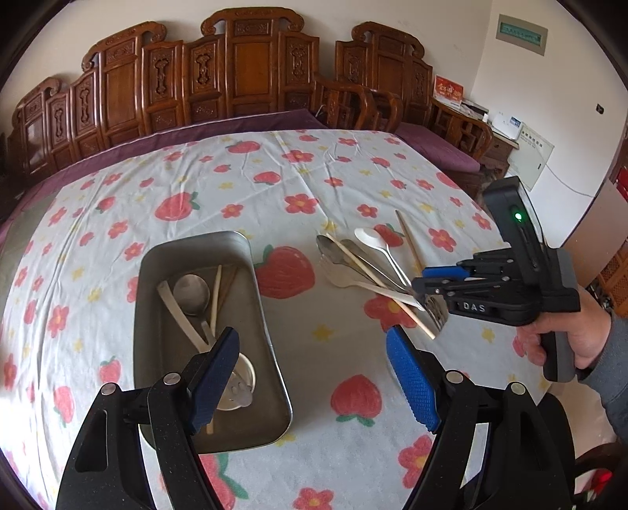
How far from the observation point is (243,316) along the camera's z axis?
242mm

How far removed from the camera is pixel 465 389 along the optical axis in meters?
0.064

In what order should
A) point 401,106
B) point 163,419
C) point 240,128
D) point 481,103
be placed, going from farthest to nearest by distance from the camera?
point 481,103 → point 240,128 → point 401,106 → point 163,419

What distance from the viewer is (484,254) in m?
0.211

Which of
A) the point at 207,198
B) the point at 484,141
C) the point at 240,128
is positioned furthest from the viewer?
the point at 484,141

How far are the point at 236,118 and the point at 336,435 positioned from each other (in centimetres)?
123.2

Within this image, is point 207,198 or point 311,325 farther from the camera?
point 207,198

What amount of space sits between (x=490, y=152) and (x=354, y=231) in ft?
4.897

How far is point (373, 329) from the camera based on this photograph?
25.1 centimetres

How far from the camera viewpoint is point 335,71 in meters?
0.989

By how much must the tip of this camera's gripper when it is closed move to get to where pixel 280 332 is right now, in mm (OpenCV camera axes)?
(-34, 31, 107)

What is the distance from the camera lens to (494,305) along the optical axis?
0.457ft

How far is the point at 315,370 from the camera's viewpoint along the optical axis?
0.217 m

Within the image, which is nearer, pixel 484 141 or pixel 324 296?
pixel 324 296

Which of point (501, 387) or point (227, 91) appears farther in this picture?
point (227, 91)

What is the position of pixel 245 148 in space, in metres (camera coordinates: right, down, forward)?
(-0.160, -0.277, 0.498)

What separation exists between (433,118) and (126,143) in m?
1.799

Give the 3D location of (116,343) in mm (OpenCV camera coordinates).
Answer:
(-224, 87, 195)

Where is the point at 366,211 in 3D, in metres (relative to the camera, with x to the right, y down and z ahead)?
(0.086, -0.091, 0.382)

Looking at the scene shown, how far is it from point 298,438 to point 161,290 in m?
0.207

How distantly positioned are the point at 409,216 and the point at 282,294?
26.5 cm

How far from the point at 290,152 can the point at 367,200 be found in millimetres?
222

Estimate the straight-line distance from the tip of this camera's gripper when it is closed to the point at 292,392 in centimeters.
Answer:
10.8

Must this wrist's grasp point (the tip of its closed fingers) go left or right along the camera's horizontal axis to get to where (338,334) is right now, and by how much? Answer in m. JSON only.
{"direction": "right", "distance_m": 0.026}

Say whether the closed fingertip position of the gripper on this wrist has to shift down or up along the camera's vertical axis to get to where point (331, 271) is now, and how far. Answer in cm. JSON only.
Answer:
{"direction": "up", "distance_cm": 3.0}

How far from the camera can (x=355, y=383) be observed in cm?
21.1

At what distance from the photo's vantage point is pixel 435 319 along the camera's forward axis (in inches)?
10.21
